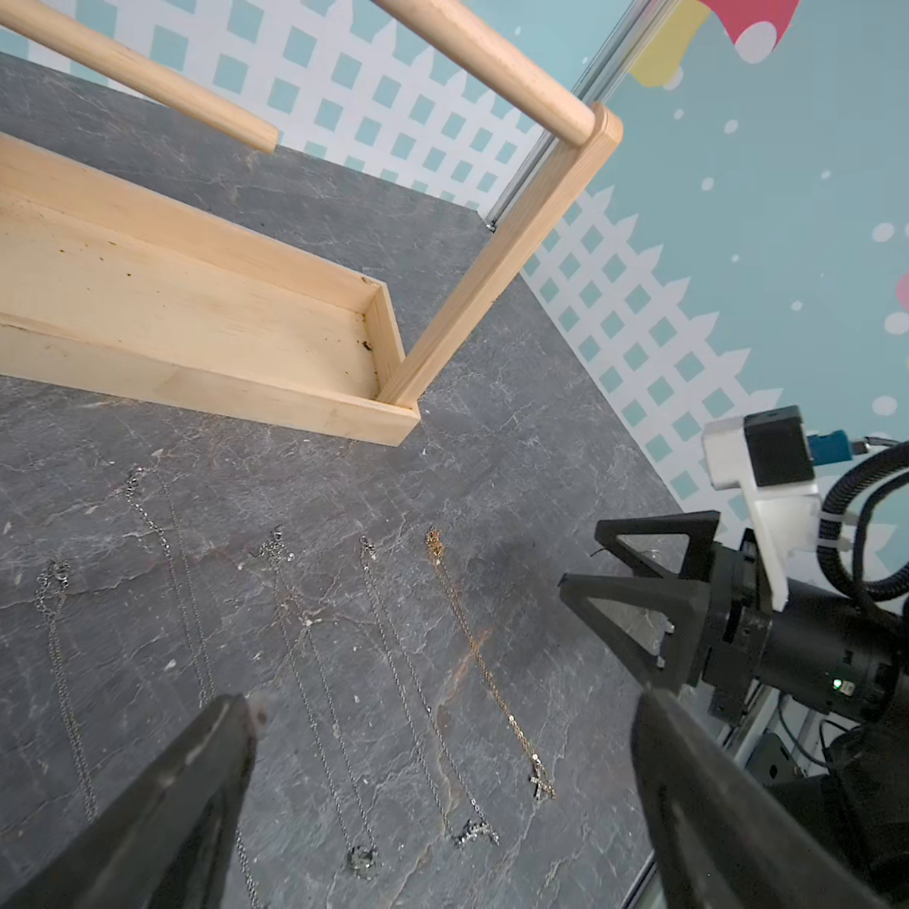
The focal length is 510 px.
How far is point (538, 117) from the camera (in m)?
0.237
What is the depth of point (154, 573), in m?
0.258
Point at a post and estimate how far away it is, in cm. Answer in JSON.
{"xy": [573, 165], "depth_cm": 26.4}
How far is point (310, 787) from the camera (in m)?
0.244
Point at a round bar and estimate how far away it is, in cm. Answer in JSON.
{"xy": [84, 42], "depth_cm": 22.2}
